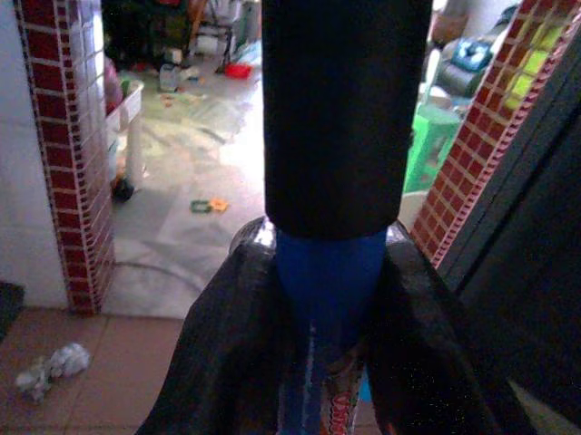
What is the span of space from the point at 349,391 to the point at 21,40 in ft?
2.405

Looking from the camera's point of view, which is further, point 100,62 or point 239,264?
point 100,62

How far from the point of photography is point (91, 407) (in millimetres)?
760

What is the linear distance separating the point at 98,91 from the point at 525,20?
906 millimetres

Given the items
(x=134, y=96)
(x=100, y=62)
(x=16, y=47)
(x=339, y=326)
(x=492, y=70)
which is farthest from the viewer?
(x=134, y=96)

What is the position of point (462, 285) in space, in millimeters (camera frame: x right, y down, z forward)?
(475, 198, 1012)

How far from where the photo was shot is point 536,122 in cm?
75.9

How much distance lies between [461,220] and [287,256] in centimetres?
94.4

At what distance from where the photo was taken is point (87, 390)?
0.783 m

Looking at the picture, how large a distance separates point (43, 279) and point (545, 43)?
3.947ft

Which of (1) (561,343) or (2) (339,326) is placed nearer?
(2) (339,326)

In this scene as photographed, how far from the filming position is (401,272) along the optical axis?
0.068 meters

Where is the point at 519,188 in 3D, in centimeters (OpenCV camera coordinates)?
(52.9, -5.6, 84.4)

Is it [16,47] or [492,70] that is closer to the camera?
[16,47]

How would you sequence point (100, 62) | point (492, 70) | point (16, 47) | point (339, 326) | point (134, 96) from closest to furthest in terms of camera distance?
point (339, 326) → point (16, 47) → point (100, 62) → point (492, 70) → point (134, 96)

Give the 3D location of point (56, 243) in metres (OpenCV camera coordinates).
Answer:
(-0.512, 0.066, 0.808)

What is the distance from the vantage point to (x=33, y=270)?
850 mm

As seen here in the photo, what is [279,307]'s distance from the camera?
0.211 ft

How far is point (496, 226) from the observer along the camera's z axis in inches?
35.49

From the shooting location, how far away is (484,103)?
88.2 cm

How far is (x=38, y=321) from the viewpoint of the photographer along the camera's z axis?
0.879 meters

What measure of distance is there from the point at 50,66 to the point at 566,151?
0.993 m

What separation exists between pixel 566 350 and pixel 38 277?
1273 mm
